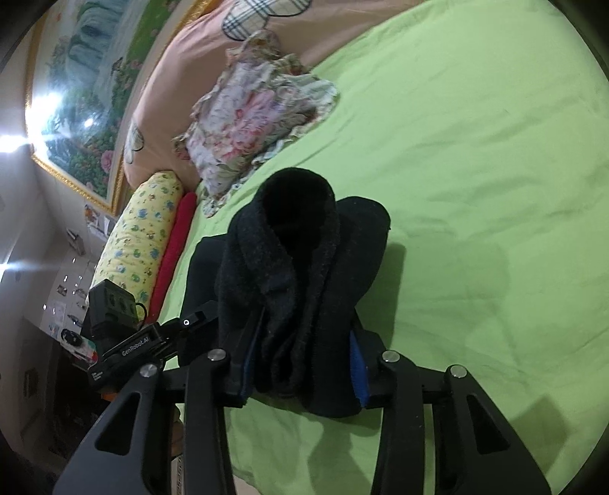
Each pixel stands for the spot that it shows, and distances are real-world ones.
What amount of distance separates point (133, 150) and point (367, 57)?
2.313ft

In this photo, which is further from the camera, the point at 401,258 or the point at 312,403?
the point at 401,258

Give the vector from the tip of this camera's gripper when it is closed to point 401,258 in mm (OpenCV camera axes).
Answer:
(63, -32, 13)

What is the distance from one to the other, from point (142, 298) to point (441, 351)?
657 millimetres

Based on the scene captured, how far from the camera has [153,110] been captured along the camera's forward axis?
1.444 ft

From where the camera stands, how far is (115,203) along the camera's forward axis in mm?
1056

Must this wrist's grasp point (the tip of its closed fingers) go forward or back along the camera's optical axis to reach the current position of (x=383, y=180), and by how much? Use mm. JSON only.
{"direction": "forward", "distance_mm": 59}

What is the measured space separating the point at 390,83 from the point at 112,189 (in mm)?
1419

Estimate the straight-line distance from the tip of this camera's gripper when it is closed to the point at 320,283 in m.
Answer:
0.03

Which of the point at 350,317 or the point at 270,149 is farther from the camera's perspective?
the point at 270,149

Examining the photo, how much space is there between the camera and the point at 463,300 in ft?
0.32

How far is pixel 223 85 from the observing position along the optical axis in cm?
37.9

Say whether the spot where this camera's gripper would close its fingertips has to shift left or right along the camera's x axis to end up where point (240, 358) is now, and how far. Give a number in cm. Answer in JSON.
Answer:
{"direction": "left", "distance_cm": 2.5}

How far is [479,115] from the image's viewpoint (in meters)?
0.12

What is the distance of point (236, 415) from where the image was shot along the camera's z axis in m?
0.20

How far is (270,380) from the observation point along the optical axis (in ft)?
0.34

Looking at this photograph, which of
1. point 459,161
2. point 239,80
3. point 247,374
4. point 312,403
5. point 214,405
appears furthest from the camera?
point 239,80

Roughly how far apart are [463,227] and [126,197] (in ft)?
4.93

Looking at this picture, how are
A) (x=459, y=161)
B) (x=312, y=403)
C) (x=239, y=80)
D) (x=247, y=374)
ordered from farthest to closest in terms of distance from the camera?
(x=239, y=80) > (x=459, y=161) > (x=312, y=403) > (x=247, y=374)

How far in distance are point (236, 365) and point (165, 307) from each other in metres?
0.57

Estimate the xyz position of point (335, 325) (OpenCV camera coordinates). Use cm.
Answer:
(1.4, 3.3, 9.9)

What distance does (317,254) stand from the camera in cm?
10.9

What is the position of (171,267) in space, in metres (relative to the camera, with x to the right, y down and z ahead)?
(-0.378, 0.047, 0.592)

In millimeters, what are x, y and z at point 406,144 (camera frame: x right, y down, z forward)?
(93, -96, 181)

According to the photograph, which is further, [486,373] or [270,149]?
[270,149]

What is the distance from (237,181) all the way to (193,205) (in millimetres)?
260

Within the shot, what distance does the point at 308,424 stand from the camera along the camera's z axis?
0.436 feet
